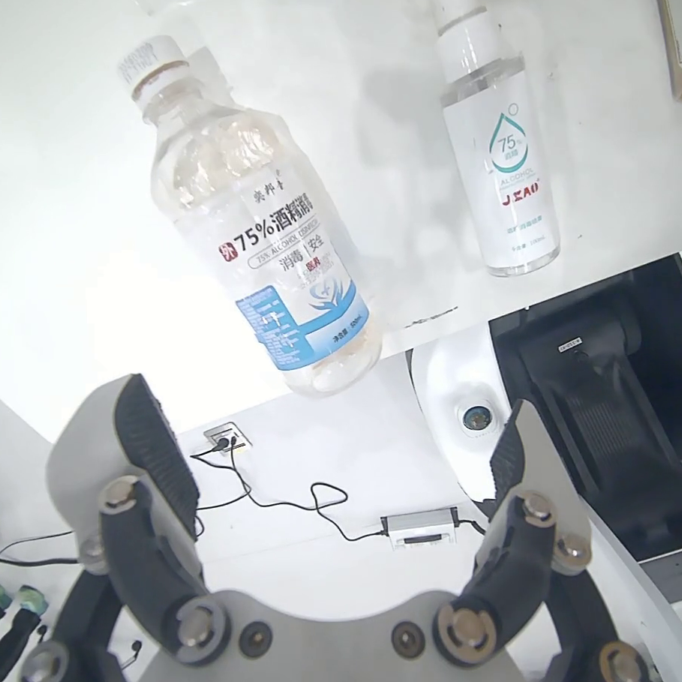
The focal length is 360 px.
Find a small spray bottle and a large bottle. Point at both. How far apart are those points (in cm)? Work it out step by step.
Small spray bottle: at (508, 160), depth ≈ 15.9 cm
Large bottle: at (259, 243), depth ≈ 16.1 cm
Gap in the image plane ≈ 12.0 cm
Depth gap = 16.1 − 15.9 = 0.2 cm
Straight-line distance = √(gap in the image plane² + depth gap²) = √(12.0² + 0.2²) = 12.0 cm
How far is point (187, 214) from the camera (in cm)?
15.7
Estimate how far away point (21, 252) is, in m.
0.226
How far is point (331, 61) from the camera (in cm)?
16.7
